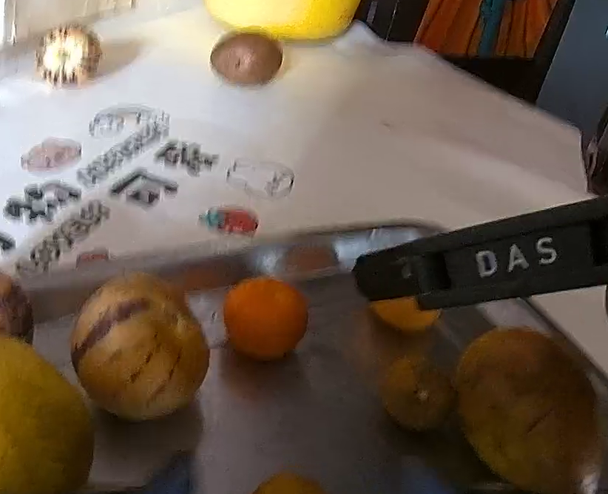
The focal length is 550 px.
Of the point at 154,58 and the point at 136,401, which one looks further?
the point at 154,58

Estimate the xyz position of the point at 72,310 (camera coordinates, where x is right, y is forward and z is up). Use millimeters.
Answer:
(-98, 217, -25)

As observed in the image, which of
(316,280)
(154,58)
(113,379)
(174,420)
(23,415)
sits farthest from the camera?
(154,58)

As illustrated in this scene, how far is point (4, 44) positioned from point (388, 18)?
0.686 m

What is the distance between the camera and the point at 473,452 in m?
0.201

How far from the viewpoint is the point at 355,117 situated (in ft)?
1.476

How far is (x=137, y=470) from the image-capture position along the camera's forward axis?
0.550ft

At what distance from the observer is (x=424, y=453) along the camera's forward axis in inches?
7.84

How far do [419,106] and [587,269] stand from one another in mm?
414

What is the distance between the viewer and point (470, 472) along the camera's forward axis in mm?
193

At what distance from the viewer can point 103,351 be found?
0.160 metres

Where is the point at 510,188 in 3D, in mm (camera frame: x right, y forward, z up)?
(162, 412, 49)

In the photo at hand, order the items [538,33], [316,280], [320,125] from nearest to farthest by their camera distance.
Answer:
1. [316,280]
2. [320,125]
3. [538,33]

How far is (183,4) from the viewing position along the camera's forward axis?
0.603m

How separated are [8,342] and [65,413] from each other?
0.093 ft

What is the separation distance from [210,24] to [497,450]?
0.548m

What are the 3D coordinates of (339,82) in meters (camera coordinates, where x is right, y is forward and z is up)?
(0.033, 0.508, 0.158)

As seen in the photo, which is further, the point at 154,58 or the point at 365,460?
the point at 154,58

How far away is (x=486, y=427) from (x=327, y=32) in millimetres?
496

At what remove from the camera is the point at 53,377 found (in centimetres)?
13.4

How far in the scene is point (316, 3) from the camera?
1.733 ft

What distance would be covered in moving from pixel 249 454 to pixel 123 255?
107 millimetres

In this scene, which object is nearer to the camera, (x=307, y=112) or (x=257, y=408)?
(x=257, y=408)
